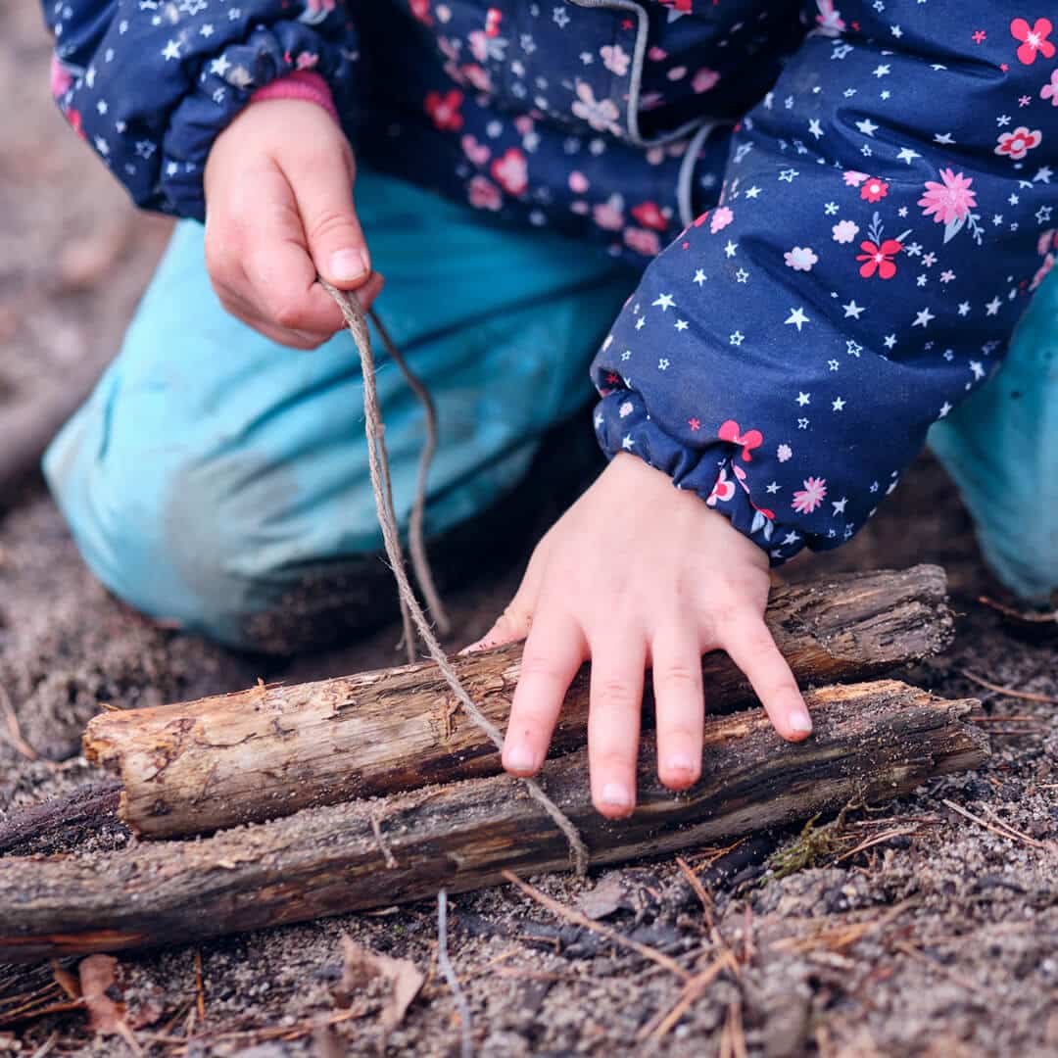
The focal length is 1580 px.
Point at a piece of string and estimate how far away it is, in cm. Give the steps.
Pixel: (400, 572)
Opposite edges: (319, 280), (578, 873)
Span in the image = sqrt((578 - 319)^2 + (873 - 280)^2) = 647 px
Physical span ≈ 22.0 cm
Depth = focal length * physical span / span in the image = 1580 * 22.0 / 647 = 53.7 cm
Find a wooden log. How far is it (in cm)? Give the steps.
Pixel: (427, 718)
Opposite edges: (122, 782), (948, 610)
Span in the image = sqrt((948 - 122)^2 + (782 - 610)^2) = 844 px
Physical span ≈ 27.7 cm
Depth = focal length * physical span / span in the image = 1580 * 27.7 / 844 = 51.9 cm
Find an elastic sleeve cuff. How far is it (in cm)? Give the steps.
Pixel: (692, 471)
Opposite edges: (599, 401), (800, 550)
Span in the image = sqrt((800 - 599)^2 + (550 - 401)^2) = 250 px
Physical span ≈ 8.7 cm
Depth = focal length * physical span / span in the image = 1580 * 8.7 / 250 = 55.0 cm
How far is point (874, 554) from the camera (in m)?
0.75
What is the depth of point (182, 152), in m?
0.63
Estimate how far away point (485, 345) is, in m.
0.80
